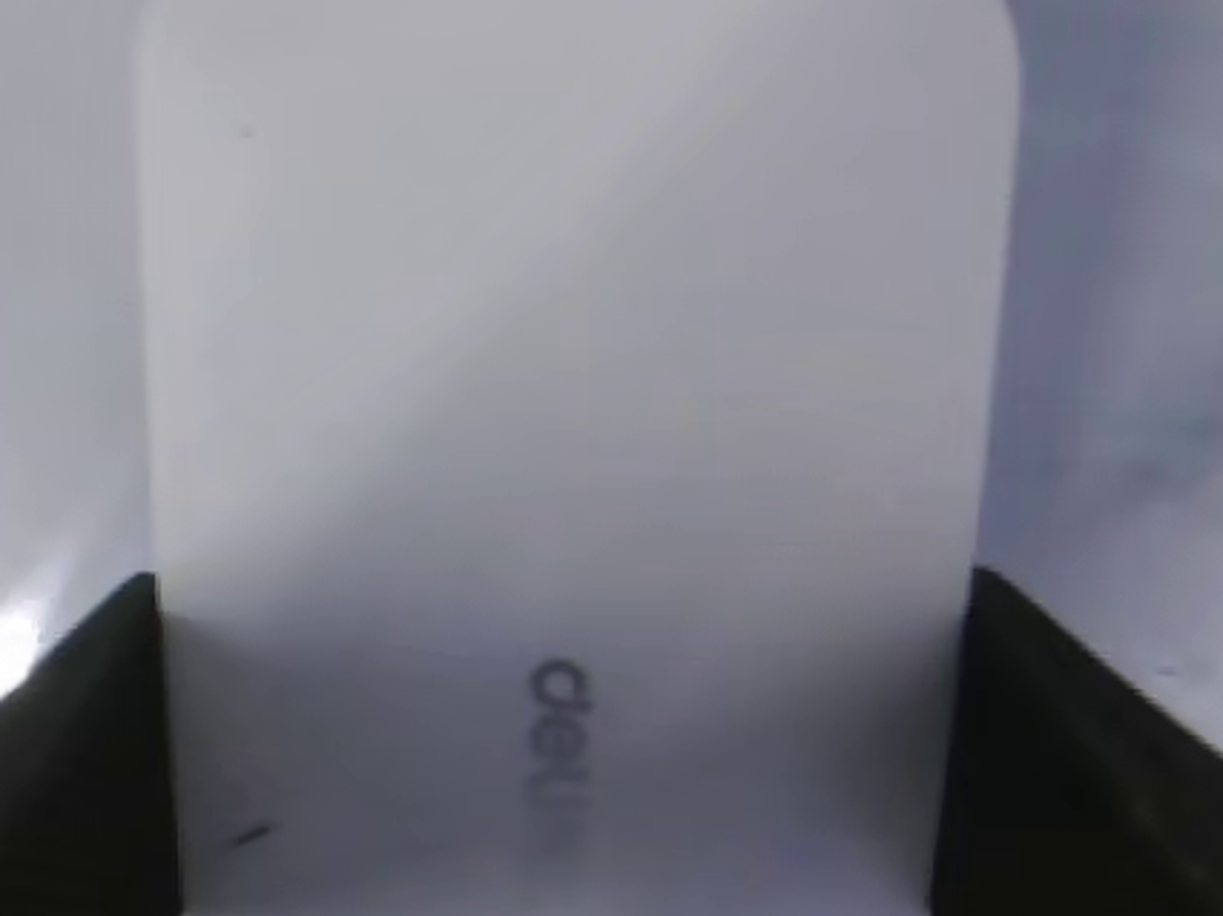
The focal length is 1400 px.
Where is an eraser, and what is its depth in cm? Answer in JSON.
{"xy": [572, 412], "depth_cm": 10.1}
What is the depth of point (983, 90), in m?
0.10
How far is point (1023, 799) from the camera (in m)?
0.09
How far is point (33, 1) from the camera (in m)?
0.13
